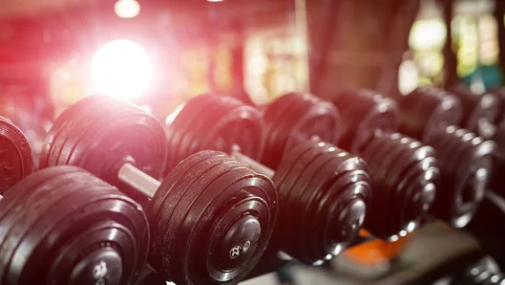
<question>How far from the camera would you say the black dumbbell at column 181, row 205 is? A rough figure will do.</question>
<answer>approx. 1.08m</answer>
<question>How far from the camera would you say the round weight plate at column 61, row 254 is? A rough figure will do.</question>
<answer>approx. 0.97m</answer>
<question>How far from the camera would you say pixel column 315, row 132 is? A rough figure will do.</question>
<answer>approx. 1.50m</answer>
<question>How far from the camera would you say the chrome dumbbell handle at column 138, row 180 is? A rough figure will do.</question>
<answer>approx. 1.20m</answer>
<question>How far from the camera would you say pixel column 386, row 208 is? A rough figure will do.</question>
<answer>approx. 1.38m</answer>
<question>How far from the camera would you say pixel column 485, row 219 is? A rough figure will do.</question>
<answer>approx. 1.76m</answer>
